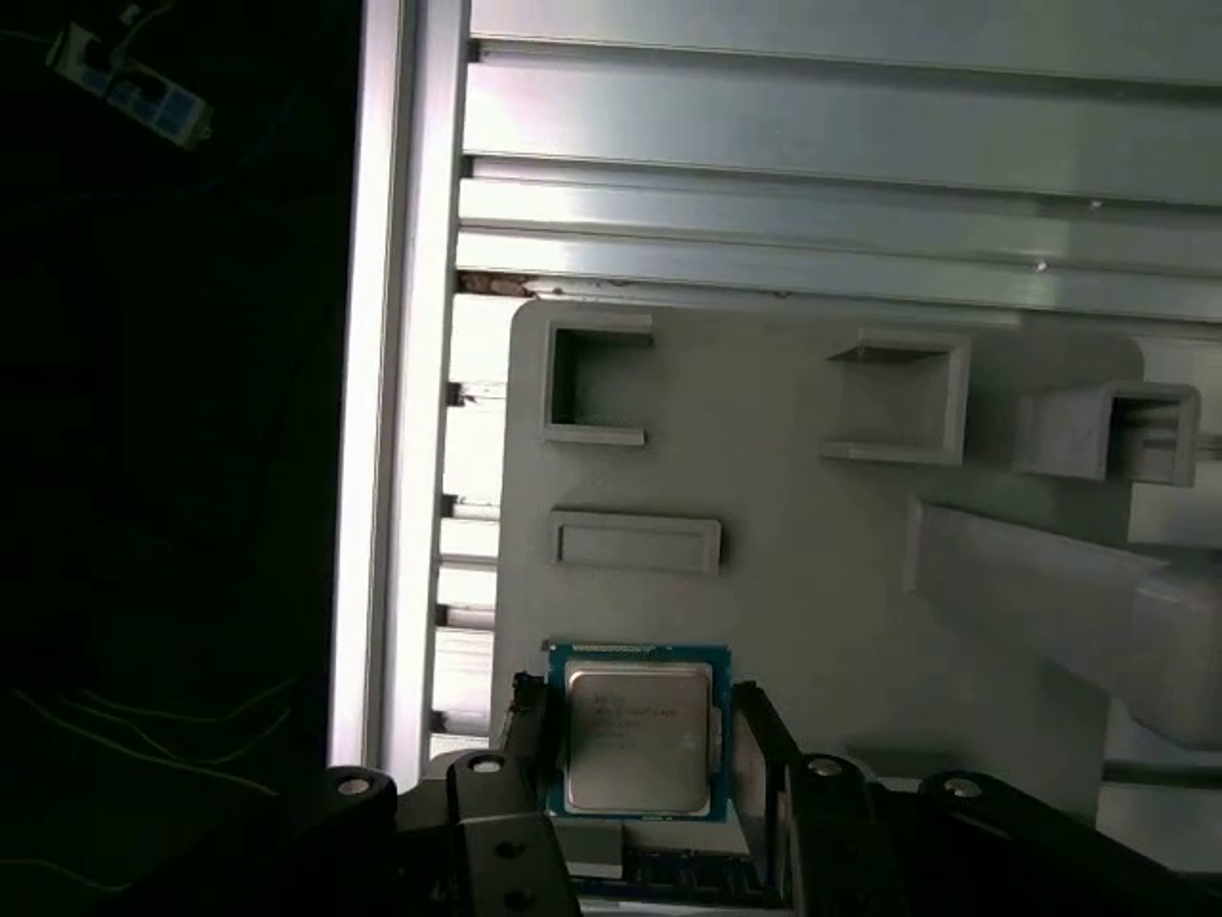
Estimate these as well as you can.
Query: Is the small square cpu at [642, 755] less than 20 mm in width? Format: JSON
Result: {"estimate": false}
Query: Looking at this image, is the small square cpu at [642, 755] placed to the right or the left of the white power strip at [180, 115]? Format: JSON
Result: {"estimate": "right"}
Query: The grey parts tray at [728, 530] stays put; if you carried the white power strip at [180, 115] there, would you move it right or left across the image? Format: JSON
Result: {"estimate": "right"}
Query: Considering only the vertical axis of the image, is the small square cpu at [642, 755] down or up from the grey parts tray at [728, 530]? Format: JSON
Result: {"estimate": "down"}
